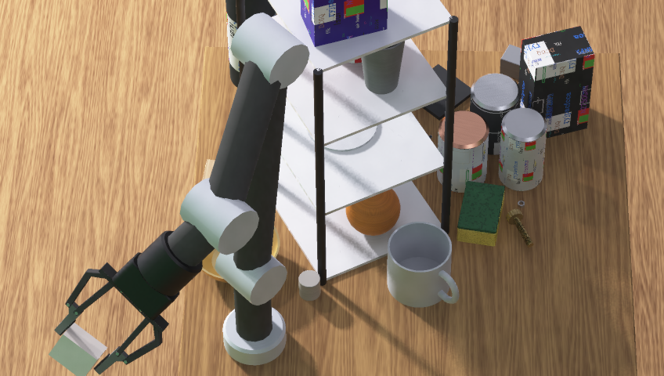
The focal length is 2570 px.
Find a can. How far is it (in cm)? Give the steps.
Location: (522, 149)
Opposite edges: (500, 147), (544, 151)
Apparent size = sqrt((544 - 500)^2 + (151 - 147)^2) = 44 px
Actual size ≈ 6.4 cm
Depth = focal length * actual size / apparent size = 2570 * 6.4 / 44 = 373.8 cm
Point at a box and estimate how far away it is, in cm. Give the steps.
Location: (557, 78)
Opposite edges: (519, 79), (591, 84)
Apparent size = sqrt((591 - 519)^2 + (84 - 79)^2) = 72 px
Actual size ≈ 10.7 cm
Depth = focal length * actual size / apparent size = 2570 * 10.7 / 72 = 381.9 cm
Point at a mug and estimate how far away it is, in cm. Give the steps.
Location: (420, 265)
Opposite edges: (415, 221), (425, 306)
Apparent size = sqrt((425 - 415)^2 + (306 - 221)^2) = 86 px
Actual size ≈ 12.2 cm
Depth = focal length * actual size / apparent size = 2570 * 12.2 / 86 = 364.6 cm
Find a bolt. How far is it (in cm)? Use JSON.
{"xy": [516, 219], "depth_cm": 377.6}
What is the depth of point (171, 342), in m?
4.551
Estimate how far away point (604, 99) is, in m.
3.943
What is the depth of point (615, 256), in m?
3.751
